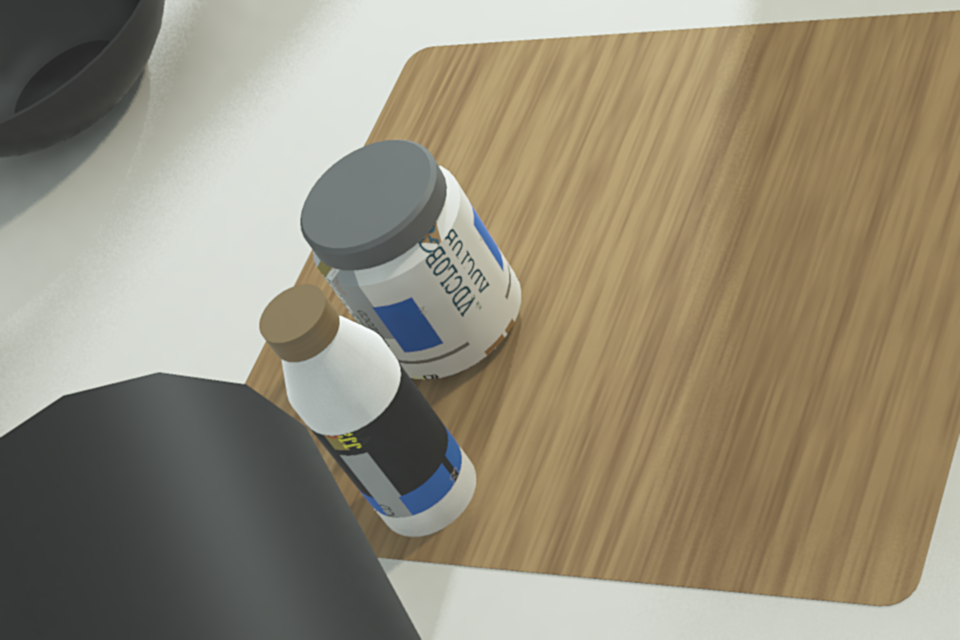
Question: Which object lies further away from the lens, the spot at pixel <269, 240> or the spot at pixel <750, 618>?
Answer: spot at pixel <269, 240>

Question: what depth is the jar at <411, 257> at
In cm, please. Digits only.
Answer: 87.4

Question: How far off is the spot at pixel <340, 285> from whoever took this picture? In cm, please. Digits only.
Answer: 88.8

Question: Say the depth of the bottle at <368, 413>. In cm, please. Digits only.
Answer: 81.8

Question: What is the distance between the camera and the spot at pixel <389, 355>? In cm, please. Digits only.
Answer: 82.6

Question: What's the depth to the spot at pixel <414, 457>? In cm, please. Digits only.
Answer: 84.2

Question: What depth does the camera see the spot at pixel <413, 241> at? In cm, please. Digits only.
Answer: 87.0

